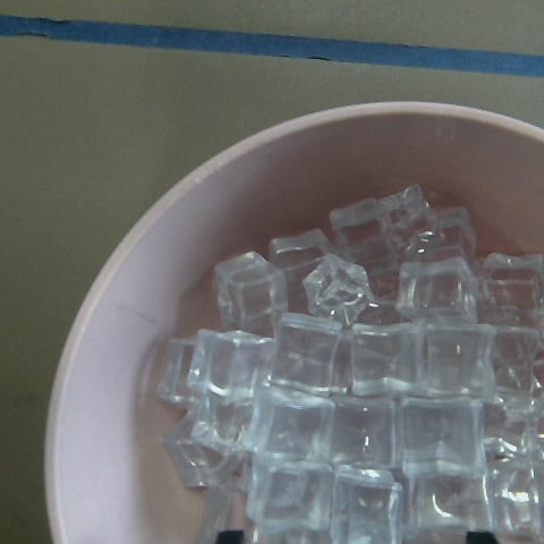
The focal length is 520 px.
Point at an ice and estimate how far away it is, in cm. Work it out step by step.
Position in the image: (252, 283)
Edge pixels: (247, 253), (255, 332)
Apparent size = √((255 − 247)² + (332 − 253)²) = 79 px
True size ≈ 3.2 cm
Depth = focal length × true size ÷ apparent size = 520 × 3.2 ÷ 79 = 21.1 cm
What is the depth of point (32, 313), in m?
0.241
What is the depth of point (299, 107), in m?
0.245
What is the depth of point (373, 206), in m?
0.201
